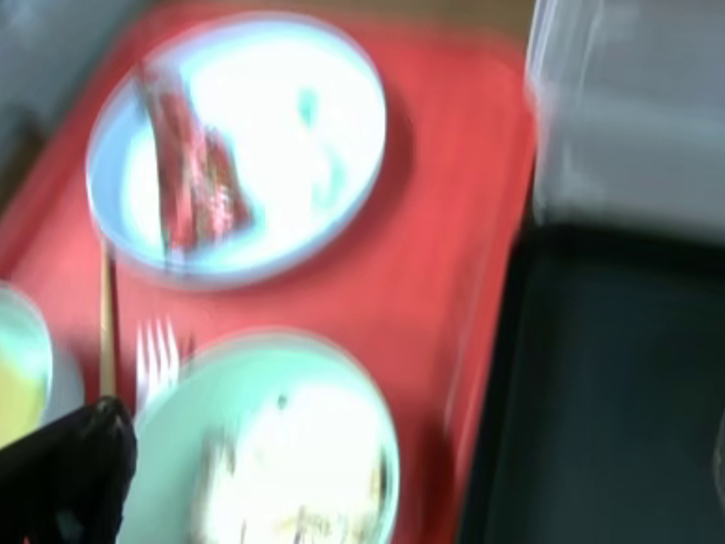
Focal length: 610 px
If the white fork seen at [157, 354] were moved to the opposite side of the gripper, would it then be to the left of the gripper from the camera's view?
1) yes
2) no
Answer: 2
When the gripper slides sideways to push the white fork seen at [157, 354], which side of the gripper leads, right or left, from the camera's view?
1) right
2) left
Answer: 2
